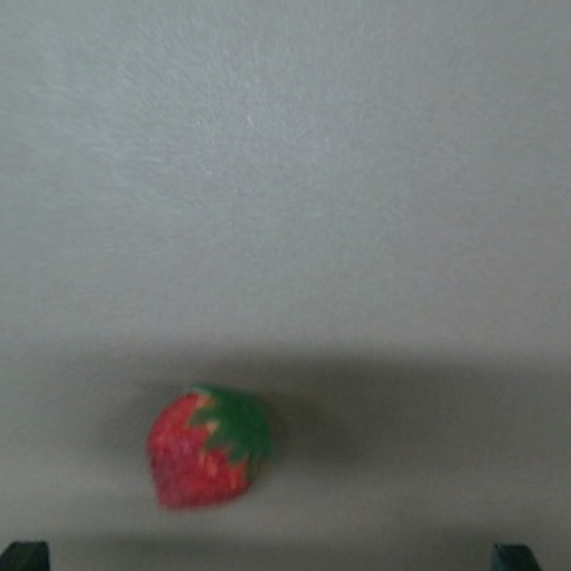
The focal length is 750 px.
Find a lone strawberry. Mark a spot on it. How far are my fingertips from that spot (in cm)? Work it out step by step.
Where the fingertips would meet: at (272, 561), depth ≈ 16.4 cm
Lone strawberry: at (210, 448), depth ≈ 18.7 cm
Forward = object depth - fingertip depth = 18.7 - 16.4 = 2.3 cm
Right of the fingertips ≈ -1.7 cm
Down from the fingertips ≈ -2.0 cm
Total distance = √(forward² + right² + down²) = √(2.3² + (-1.7)² + (-2.0)²) = 3.5 cm
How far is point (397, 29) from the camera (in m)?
0.210
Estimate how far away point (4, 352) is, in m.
0.212
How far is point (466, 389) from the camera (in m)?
0.218
